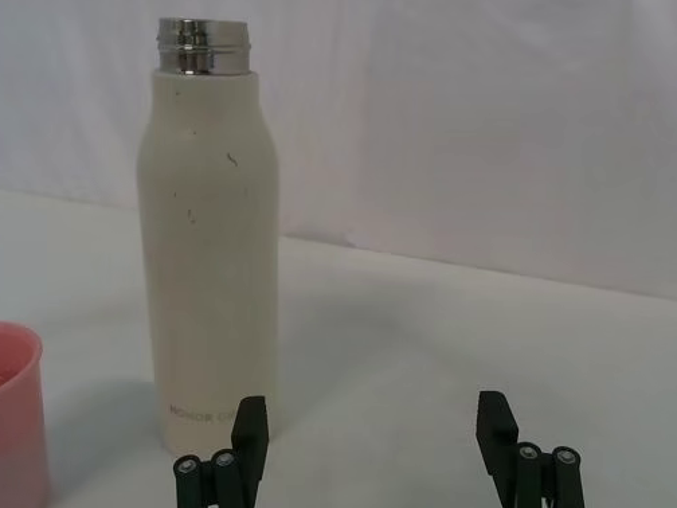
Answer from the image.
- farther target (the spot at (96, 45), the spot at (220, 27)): The spot at (96, 45).
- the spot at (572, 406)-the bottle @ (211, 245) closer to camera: The bottle @ (211, 245).
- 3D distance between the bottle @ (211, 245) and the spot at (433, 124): 33.1 centimeters.
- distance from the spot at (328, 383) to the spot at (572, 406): 16.9 centimeters.
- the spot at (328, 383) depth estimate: 37.7 centimeters.
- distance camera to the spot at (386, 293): 50.8 centimeters.
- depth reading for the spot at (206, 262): 25.5 centimeters.
